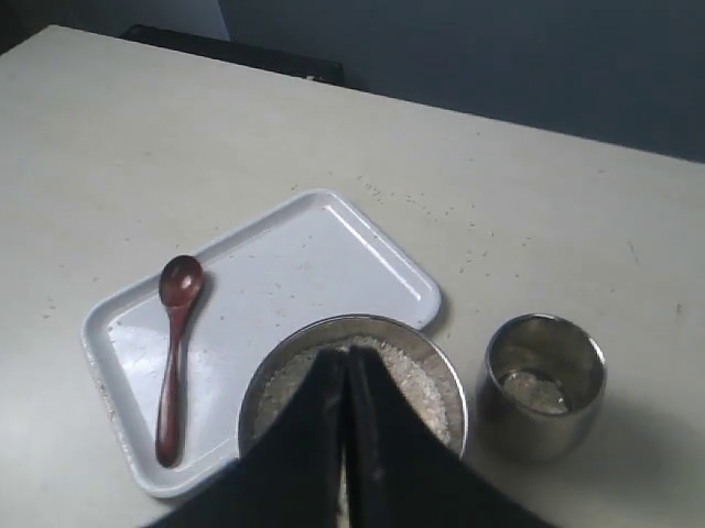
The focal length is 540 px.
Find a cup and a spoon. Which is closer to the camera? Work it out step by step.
Cup: pixel (542, 380), depth ≈ 37.3 cm
Spoon: pixel (182, 275), depth ≈ 47.7 cm
Depths: 37.3 < 47.7
Closer: cup
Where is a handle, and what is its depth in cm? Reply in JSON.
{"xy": [167, 446], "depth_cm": 38.7}
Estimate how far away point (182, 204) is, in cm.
57.2
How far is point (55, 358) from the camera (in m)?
0.46
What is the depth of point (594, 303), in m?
0.43
